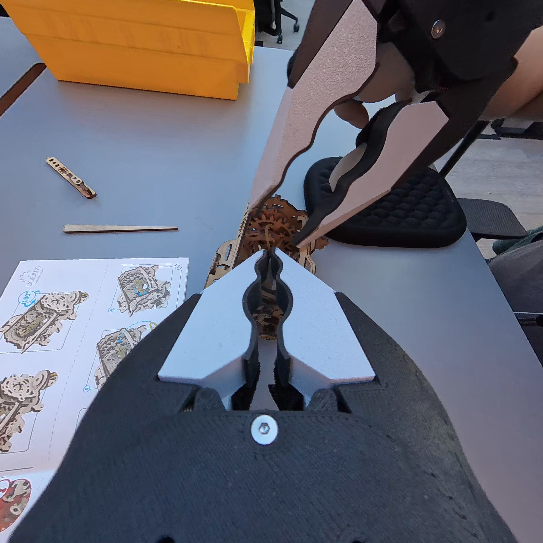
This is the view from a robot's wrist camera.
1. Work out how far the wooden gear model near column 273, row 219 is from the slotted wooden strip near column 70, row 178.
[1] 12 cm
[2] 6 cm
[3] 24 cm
[3]
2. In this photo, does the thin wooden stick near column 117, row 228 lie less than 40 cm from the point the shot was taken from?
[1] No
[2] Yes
[2]
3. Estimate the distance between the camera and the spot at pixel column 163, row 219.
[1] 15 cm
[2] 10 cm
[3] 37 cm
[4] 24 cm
[4]
